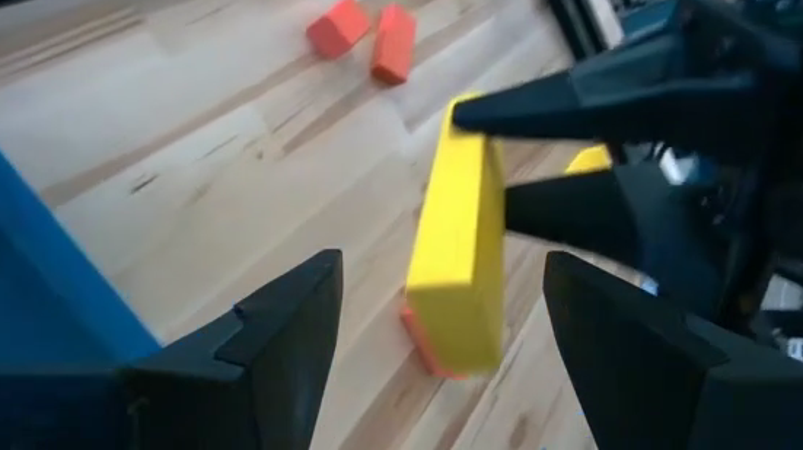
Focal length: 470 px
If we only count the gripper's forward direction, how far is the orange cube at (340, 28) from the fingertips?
Approx. 260 millimeters.
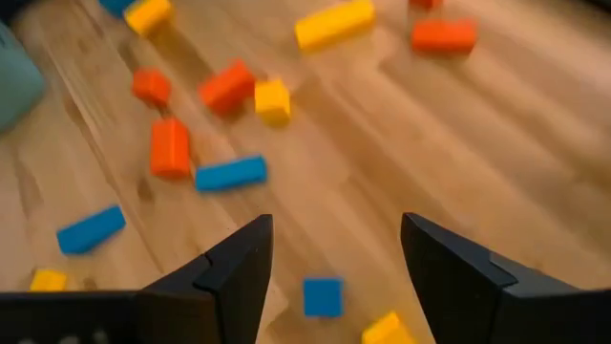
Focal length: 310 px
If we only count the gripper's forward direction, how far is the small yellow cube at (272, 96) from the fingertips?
Approx. 234 millimeters.
